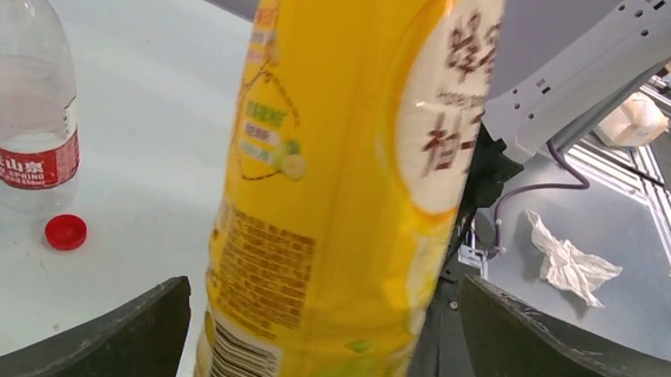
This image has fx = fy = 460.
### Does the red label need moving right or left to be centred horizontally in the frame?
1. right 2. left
1

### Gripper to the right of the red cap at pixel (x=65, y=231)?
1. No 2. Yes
2

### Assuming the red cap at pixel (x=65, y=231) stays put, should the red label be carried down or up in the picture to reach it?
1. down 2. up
1

